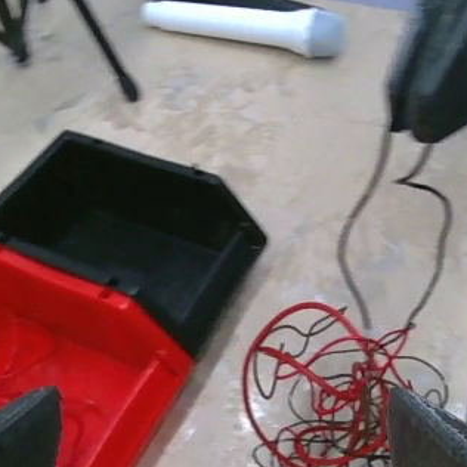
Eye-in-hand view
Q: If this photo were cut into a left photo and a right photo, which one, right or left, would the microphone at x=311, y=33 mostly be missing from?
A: Left
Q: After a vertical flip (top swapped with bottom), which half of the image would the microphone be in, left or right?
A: Right
